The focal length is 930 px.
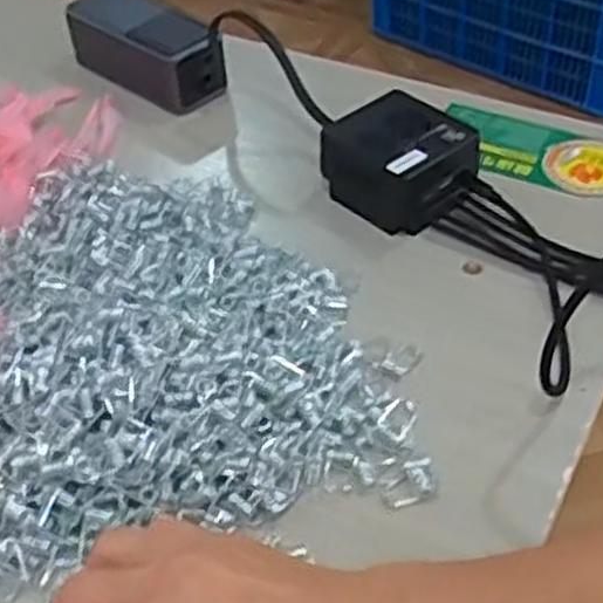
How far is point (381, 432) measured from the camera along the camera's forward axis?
458mm

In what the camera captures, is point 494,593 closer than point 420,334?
Yes

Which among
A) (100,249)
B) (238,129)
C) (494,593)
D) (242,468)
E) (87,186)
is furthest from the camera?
(238,129)

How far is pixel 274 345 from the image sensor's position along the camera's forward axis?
1.630ft

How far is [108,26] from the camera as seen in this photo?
0.685 m

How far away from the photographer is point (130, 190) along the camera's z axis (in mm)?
589

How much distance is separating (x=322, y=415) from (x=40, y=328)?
145mm

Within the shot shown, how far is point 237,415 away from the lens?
45.0 centimetres

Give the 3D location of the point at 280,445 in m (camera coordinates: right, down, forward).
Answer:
(-0.010, 0.069, 0.448)

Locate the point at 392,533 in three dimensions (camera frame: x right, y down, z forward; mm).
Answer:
(42, 106, 429)

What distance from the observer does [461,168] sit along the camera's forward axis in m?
0.568

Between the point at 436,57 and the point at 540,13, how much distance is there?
36.5 centimetres

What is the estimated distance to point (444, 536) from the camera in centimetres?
42.4

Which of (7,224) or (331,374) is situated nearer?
(331,374)

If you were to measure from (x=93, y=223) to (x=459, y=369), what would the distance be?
0.233m

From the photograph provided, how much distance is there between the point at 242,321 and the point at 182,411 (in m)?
0.076

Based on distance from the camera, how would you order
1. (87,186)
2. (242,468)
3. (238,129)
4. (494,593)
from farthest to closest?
1. (238,129)
2. (87,186)
3. (242,468)
4. (494,593)

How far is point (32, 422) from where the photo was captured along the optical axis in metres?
0.441

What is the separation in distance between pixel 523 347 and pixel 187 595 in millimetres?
260

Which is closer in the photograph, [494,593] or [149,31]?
[494,593]

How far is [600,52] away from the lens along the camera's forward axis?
1.818m

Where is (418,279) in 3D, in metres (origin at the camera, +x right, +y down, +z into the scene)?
(0.069, -0.013, 0.546)

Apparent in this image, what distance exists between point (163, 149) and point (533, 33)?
142.2 centimetres
